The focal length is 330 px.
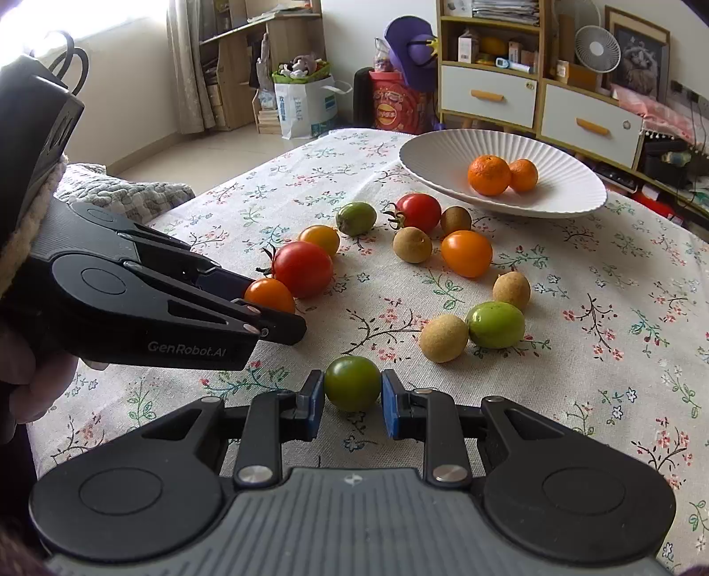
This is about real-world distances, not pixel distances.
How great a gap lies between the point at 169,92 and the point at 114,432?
2448 mm

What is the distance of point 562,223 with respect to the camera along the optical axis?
0.860ft

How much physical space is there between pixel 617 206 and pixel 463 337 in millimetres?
316

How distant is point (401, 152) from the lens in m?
0.29

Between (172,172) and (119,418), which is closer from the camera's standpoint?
(119,418)

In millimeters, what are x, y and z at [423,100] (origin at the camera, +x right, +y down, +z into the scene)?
(311, -865, 1211)

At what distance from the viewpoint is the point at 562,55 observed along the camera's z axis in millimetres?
728

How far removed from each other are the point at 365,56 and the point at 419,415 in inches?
69.69

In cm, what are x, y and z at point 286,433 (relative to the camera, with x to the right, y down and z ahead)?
(-2.0, 4.0, 9.4)

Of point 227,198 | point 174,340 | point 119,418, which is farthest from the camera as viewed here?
point 227,198

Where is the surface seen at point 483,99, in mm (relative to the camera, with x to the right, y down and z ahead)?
(470, -723, 952)

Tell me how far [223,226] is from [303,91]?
1384 mm

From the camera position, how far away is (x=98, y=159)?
1519mm

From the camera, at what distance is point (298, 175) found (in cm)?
37.5

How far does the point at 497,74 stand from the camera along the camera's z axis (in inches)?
33.63

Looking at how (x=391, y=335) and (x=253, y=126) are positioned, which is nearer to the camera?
(x=391, y=335)

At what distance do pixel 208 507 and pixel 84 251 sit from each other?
0.343 ft

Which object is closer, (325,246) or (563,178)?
(325,246)

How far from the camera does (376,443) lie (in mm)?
146

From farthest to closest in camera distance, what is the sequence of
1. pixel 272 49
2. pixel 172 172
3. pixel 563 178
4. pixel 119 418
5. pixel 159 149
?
pixel 159 149 > pixel 172 172 > pixel 272 49 > pixel 563 178 > pixel 119 418

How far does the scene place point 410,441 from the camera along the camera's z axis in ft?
0.47

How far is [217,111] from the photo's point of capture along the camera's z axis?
6.033 feet

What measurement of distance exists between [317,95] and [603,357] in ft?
5.33
